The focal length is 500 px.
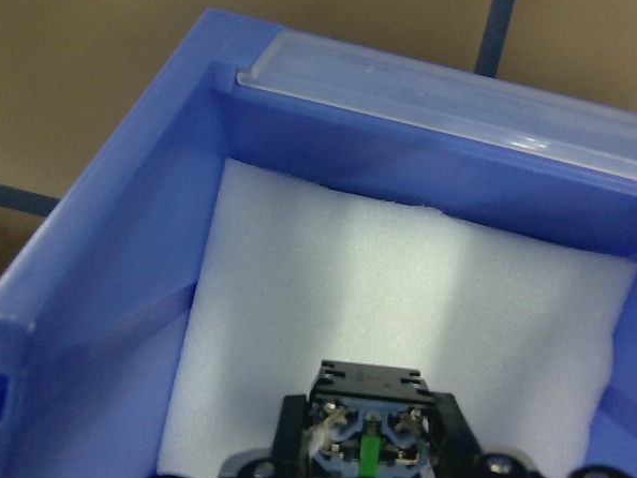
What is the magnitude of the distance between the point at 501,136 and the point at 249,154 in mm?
94

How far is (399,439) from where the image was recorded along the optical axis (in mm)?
144

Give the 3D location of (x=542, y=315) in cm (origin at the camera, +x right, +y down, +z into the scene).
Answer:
(9.2, 3.1, 20.2)

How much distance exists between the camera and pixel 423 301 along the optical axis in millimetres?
205

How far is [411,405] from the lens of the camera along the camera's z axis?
0.477 feet

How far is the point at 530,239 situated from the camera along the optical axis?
20.1 cm

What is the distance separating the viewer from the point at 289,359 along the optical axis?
0.21 m

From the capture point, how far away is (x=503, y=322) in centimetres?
20.3

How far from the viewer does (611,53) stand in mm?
222

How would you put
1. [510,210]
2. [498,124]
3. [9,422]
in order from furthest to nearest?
1. [510,210]
2. [498,124]
3. [9,422]

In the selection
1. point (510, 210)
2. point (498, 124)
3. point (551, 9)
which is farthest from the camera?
point (551, 9)

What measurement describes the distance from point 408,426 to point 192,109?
0.12 metres

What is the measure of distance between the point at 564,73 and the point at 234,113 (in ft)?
0.50

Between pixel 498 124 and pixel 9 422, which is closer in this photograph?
pixel 9 422

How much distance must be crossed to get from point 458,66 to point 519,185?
79 mm

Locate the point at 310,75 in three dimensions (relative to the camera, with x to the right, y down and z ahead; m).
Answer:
(-0.003, -0.054, 0.166)

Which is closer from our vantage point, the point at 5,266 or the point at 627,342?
the point at 627,342

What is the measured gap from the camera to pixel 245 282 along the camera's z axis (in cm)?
20.6

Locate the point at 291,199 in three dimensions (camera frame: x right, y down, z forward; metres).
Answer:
(-0.011, -0.016, 0.203)

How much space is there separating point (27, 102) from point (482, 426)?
25.0 centimetres

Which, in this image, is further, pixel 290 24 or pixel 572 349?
pixel 290 24

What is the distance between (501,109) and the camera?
0.547 ft

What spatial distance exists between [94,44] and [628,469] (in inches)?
11.15
